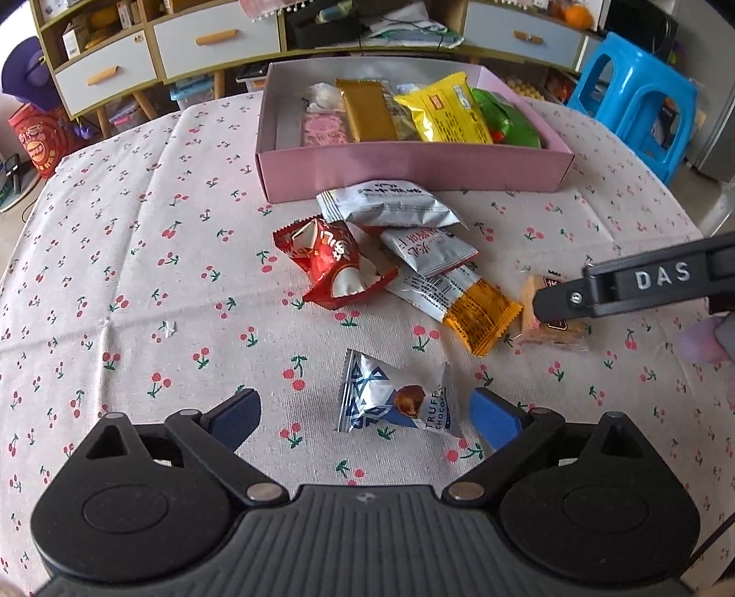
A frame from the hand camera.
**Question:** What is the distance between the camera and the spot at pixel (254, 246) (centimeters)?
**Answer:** 21.2 cm

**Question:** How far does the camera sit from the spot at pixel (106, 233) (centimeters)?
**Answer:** 22.2 cm

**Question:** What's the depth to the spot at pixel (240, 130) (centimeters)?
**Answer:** 28.8 cm

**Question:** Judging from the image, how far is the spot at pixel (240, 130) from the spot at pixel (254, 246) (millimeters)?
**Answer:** 165 mm

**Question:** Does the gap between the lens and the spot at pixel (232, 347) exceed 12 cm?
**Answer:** yes

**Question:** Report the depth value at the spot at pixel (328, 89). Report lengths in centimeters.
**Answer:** 25.6 cm

